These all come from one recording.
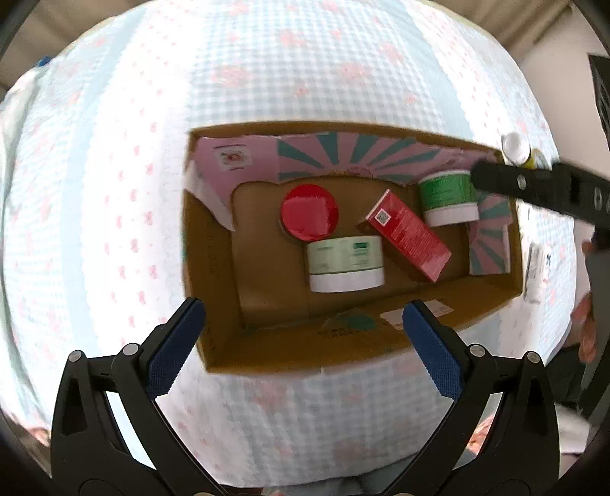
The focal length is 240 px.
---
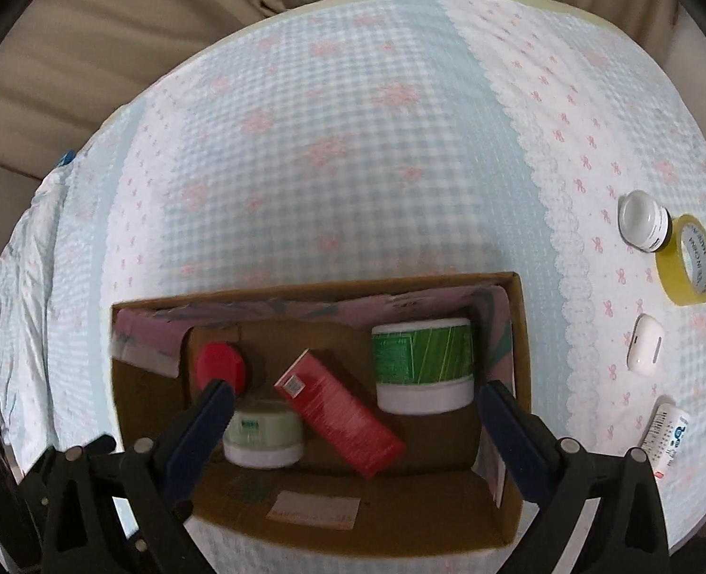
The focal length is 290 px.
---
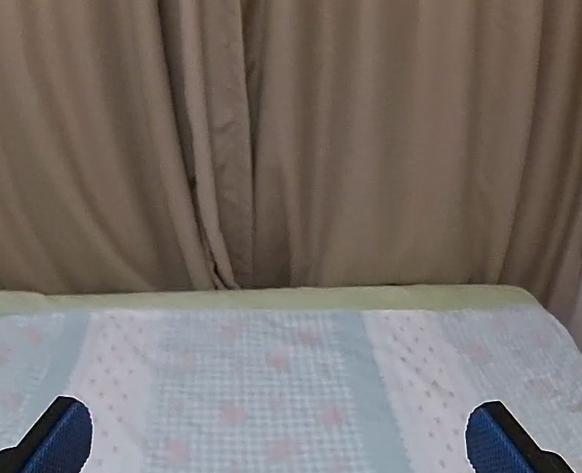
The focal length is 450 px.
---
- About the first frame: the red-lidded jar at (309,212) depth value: 20 centimetres
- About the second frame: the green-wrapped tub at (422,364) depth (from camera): 16 centimetres
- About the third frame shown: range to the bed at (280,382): 79 centimetres
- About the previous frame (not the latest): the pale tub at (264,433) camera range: 19 centimetres
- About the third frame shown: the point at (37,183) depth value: 89 centimetres
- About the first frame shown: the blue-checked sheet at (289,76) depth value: 26 centimetres
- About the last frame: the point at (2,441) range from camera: 60 centimetres
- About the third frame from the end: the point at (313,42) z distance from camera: 27 centimetres
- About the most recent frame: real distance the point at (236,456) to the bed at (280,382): 18 centimetres
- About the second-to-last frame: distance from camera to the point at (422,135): 26 centimetres
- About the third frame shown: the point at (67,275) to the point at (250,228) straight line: 47 centimetres
